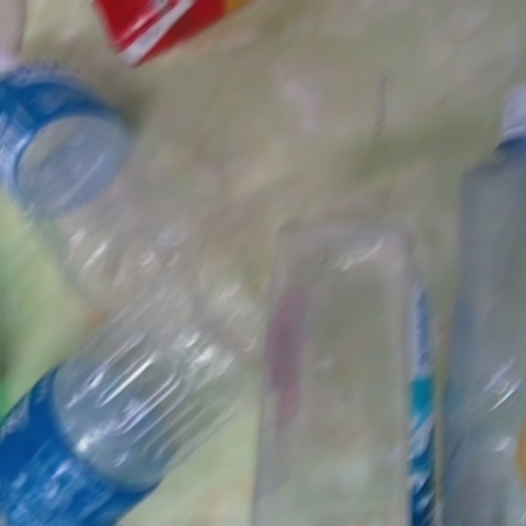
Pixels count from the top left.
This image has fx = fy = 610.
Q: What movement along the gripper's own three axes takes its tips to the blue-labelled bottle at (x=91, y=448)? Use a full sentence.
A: The gripper-frame move from the fingertips to the blue-labelled bottle at (x=91, y=448) is 4.3 centimetres left, 10.2 centimetres down and 9.2 centimetres forward.
